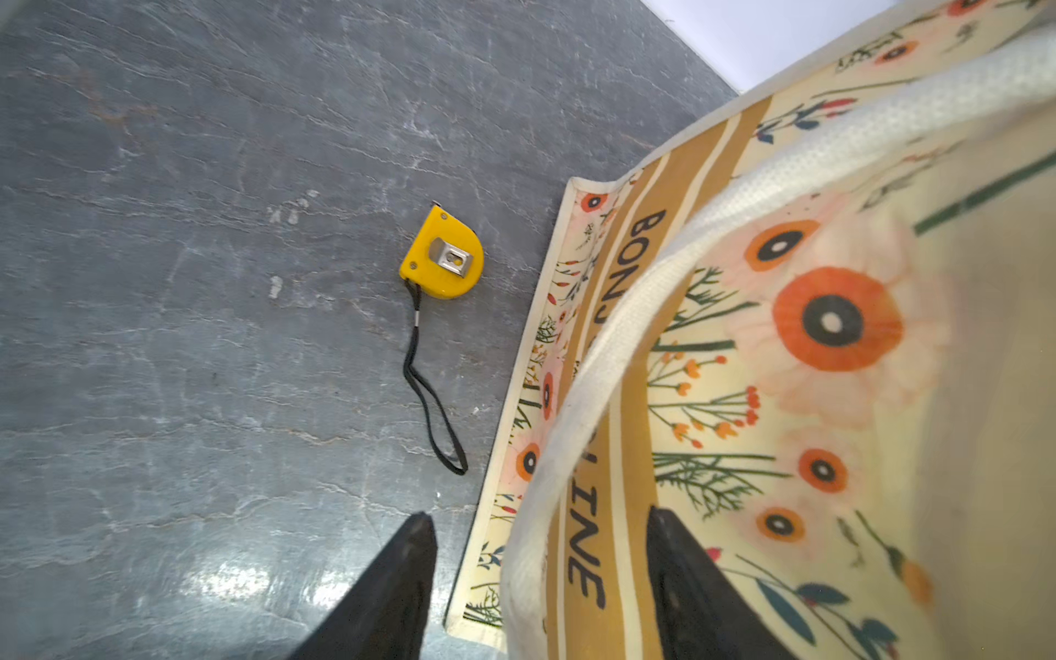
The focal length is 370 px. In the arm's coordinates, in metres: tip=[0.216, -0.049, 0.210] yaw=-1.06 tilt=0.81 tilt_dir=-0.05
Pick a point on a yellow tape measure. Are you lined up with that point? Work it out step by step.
Yellow tape measure: at (443, 260)
Spot straight below the gripper: (393, 451)
Error right in the image ~ 0.023 m
Error up in the image ~ 0.131 m
Image right, in the arm's axes = (cos(yaw), sin(yaw)) = (cos(-1.06), sin(-1.06)) = (0.489, -0.872)
Image up, in the arm's axes = (-sin(yaw), cos(yaw)) = (0.872, 0.489)
Move = error right * image right + error up * image up = 0.023 * (0.489, -0.872) + 0.131 * (0.872, 0.489) = (0.125, 0.044) m
Target = tip + move = (0.216, -0.049) + (0.125, 0.044) = (0.341, -0.005) m
Distance to move = sqrt(0.125**2 + 0.044**2) = 0.133 m
Lined up (within 0.02 m)? 0.133 >= 0.02, so no
